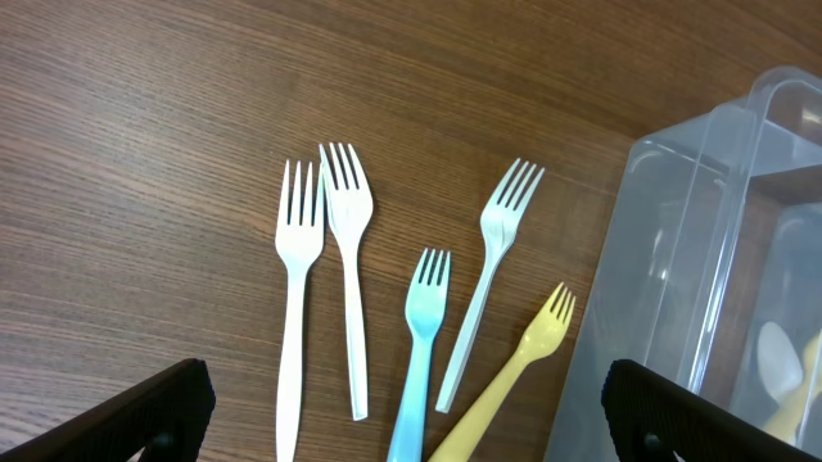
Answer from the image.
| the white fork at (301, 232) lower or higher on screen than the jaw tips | Higher. |
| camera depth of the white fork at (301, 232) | 9.5 inches. |
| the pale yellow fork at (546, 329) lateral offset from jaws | Right 3.5 inches. |
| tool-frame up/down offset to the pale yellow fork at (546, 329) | Down 4.1 inches. |
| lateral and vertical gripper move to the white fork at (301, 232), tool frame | Left 2.5 inches, down 1.4 inches. |
